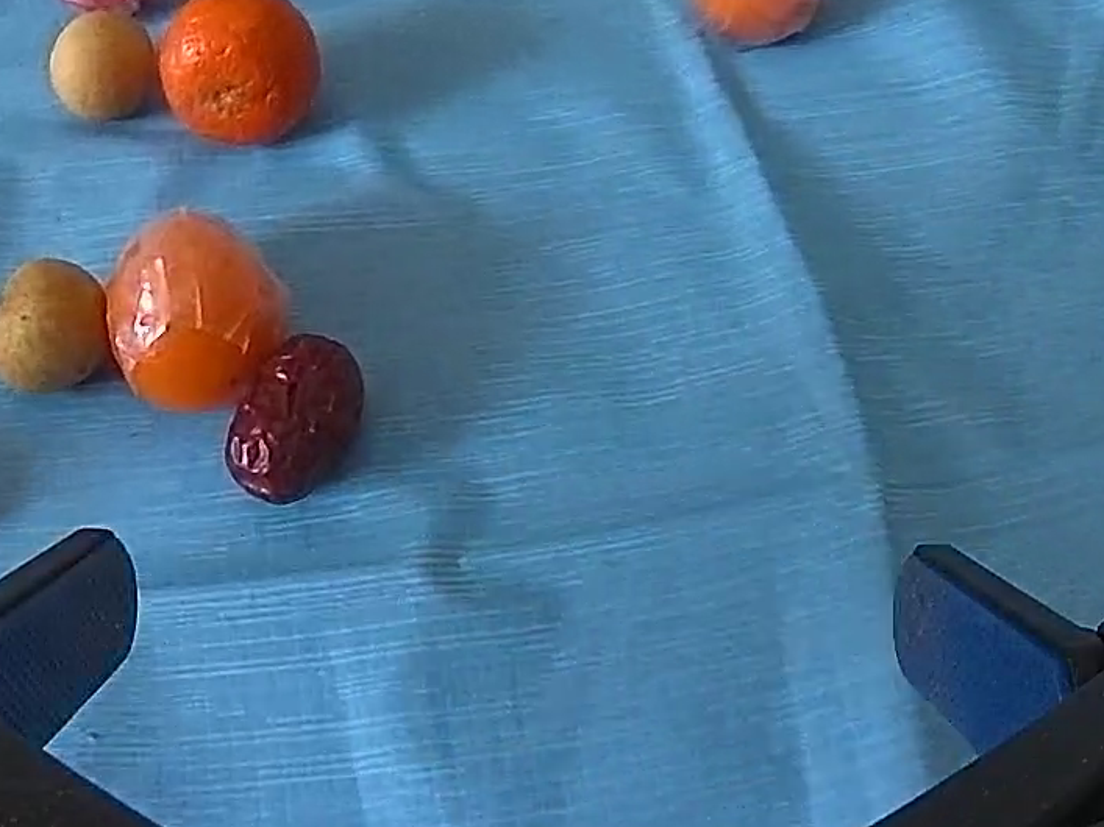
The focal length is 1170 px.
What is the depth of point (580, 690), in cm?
18.4
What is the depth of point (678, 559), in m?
0.20
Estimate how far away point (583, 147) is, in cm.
26.6
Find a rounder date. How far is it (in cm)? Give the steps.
Position in the image: (295, 422)
Edge pixels: (255, 497), (340, 344)
Size in pixels = √((340 − 255)² + (497 − 344)²) = 175 px
True size ≈ 3.1 cm
Depth = focal length × true size ÷ size in pixels = 1170 × 3.1 ÷ 175 = 20.7 cm
